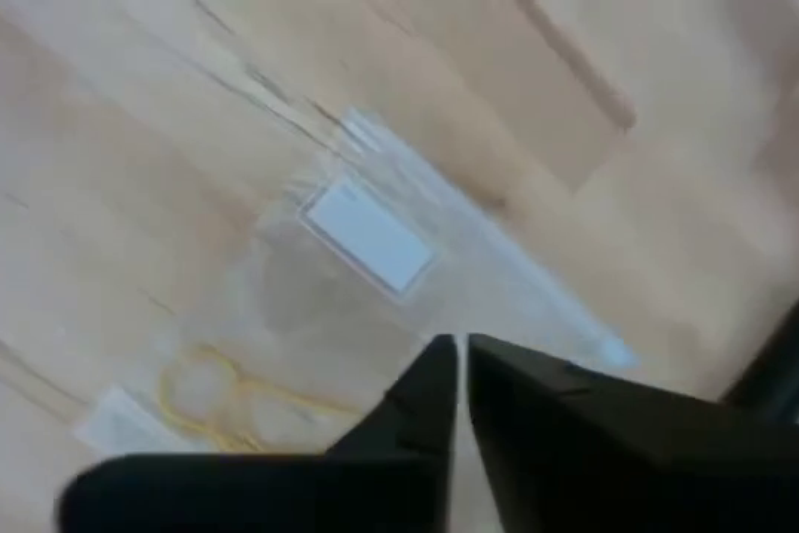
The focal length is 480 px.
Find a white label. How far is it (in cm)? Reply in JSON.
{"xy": [348, 216], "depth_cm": 18.3}
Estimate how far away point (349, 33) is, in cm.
17.5
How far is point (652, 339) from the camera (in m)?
0.21
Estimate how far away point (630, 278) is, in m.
0.21
